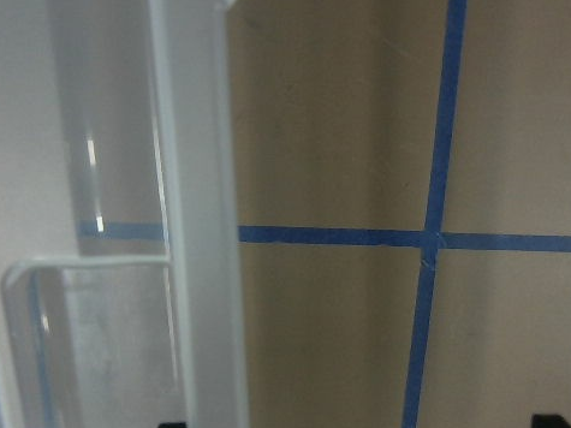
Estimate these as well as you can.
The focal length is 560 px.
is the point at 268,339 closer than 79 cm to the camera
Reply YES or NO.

YES

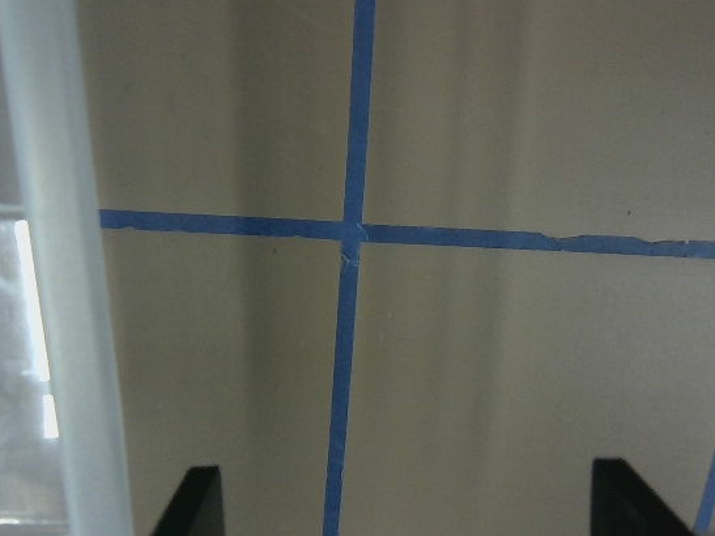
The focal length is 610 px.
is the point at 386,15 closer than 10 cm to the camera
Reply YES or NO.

NO

